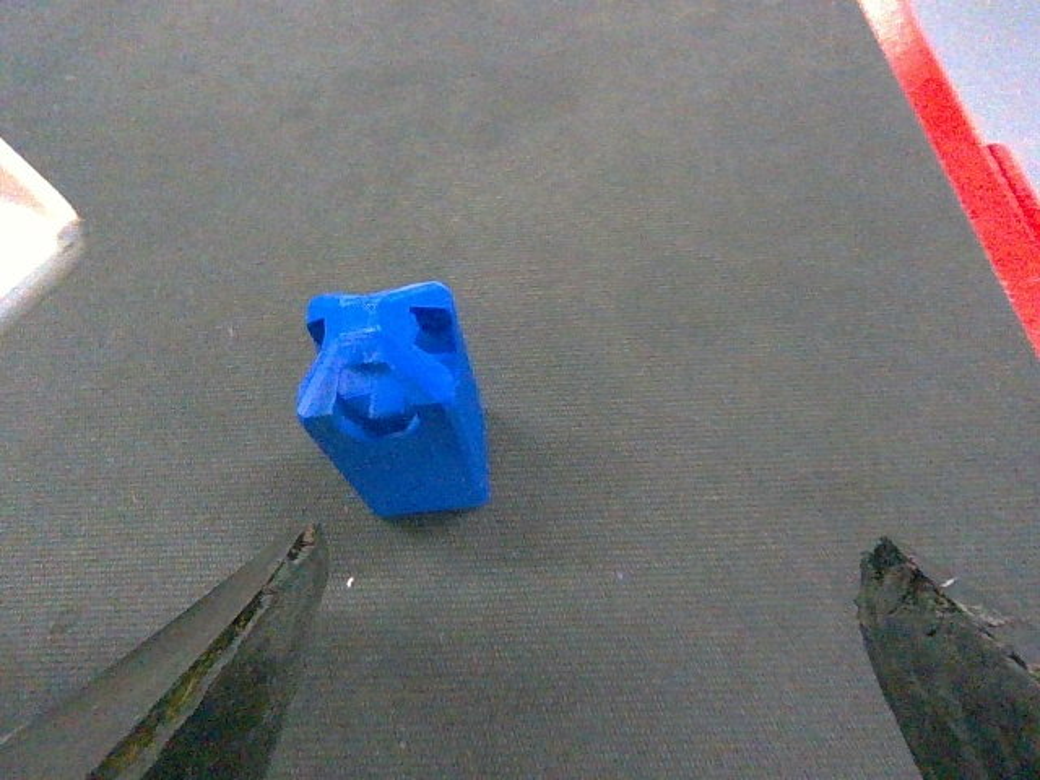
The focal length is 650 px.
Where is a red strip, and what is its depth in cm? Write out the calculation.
Position in the image: (992, 186)
Edges: (950, 176), (1004, 149)
Span in the image = sqrt((1004 - 950)^2 + (176 - 149)^2) = 60 px
Real span ≈ 3.0 cm
Distance from the camera = focal length * real span / span in the image = 650 * 3.0 / 60 = 32.5 cm
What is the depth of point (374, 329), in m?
0.189
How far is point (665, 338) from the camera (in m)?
0.293
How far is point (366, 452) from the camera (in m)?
0.201
